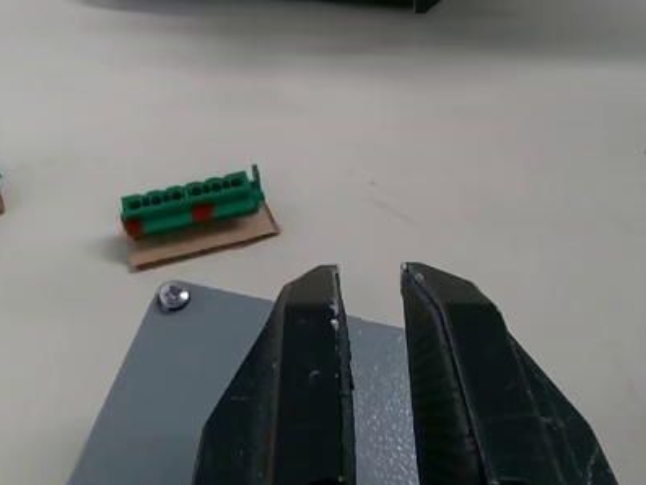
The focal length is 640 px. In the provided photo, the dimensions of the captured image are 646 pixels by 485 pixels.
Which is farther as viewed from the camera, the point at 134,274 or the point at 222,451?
the point at 134,274

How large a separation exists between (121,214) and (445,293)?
154 millimetres

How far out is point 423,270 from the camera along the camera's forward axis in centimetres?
9.2

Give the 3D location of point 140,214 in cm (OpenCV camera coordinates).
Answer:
(-5.9, -0.9, 20.8)

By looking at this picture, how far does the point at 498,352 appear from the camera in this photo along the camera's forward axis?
0.072m

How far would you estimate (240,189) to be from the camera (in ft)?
0.703

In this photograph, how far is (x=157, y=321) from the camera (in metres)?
0.143

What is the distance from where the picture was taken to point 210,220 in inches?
8.57

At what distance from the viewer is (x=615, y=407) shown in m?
0.188

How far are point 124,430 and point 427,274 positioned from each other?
0.244 feet

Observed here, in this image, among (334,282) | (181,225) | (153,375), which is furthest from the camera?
(181,225)

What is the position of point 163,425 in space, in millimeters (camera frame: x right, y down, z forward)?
(-32, 37, 129)

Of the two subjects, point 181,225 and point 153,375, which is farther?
point 181,225

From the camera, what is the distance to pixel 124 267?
0.709 feet

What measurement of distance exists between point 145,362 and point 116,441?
0.018m

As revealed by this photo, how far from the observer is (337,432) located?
62 mm

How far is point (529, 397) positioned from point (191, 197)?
0.161 meters

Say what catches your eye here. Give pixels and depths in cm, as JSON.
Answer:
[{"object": "flat grey lid", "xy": [139, 448], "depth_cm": 12.6}, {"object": "screw", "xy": [174, 298], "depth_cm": 14.6}]
